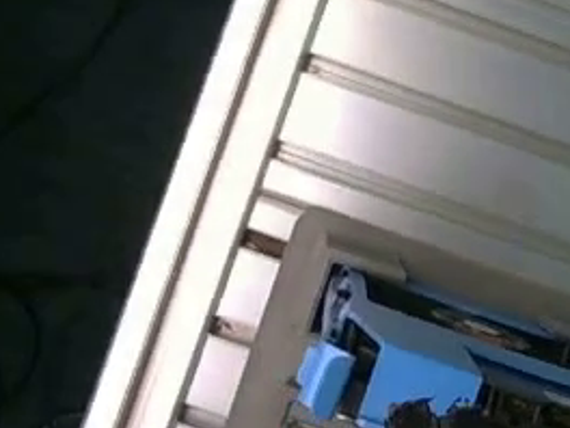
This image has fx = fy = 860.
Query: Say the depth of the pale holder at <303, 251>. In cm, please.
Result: Approx. 36.1 centimetres
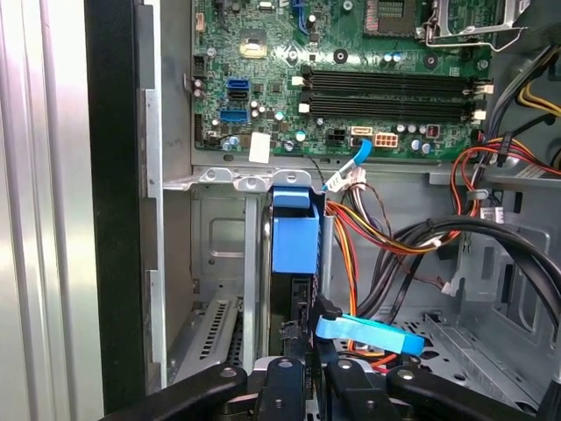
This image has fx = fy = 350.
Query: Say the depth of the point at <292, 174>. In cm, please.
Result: Approx. 16.2 centimetres
